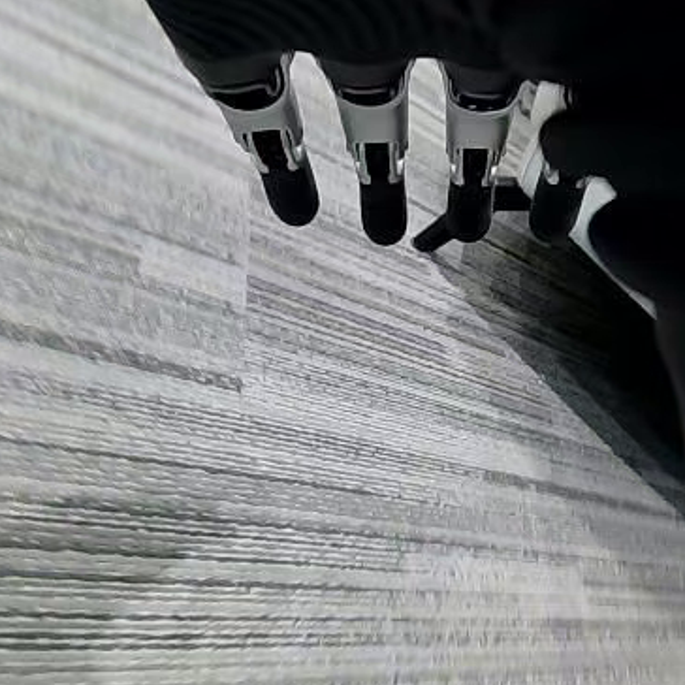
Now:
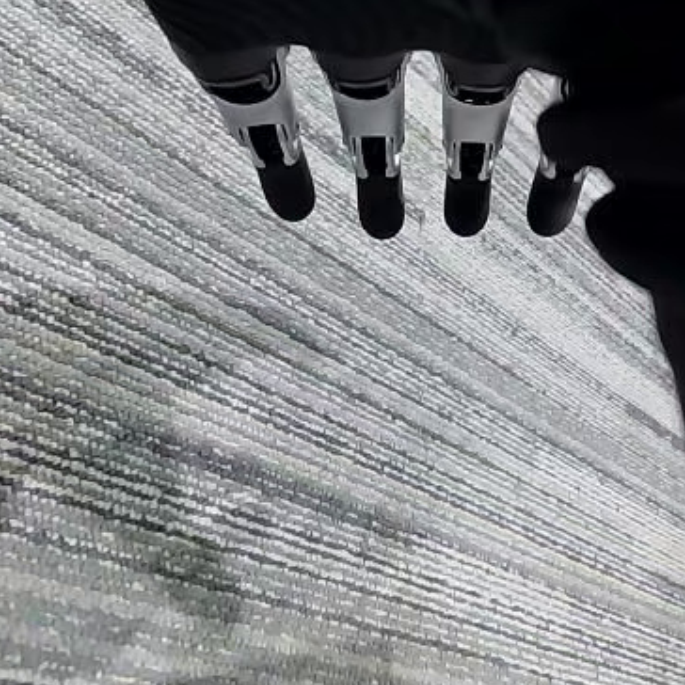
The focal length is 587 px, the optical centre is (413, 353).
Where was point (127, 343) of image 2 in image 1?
out of view
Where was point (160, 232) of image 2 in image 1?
out of view
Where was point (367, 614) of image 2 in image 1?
out of view
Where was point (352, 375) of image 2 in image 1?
[197, 564]
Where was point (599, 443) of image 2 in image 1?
[464, 521]
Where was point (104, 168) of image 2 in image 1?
out of view
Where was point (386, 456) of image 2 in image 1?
[247, 626]
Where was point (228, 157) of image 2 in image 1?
[28, 412]
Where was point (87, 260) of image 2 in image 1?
out of view
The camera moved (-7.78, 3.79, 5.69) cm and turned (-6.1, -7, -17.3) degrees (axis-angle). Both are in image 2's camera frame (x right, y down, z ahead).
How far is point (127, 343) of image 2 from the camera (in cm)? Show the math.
In image 1: out of view, so can't triangulate
Depth by eye ≈ 24.4 cm
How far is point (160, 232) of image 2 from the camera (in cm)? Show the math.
In image 1: out of view, so can't triangulate
Depth by eye ≈ 26.9 cm
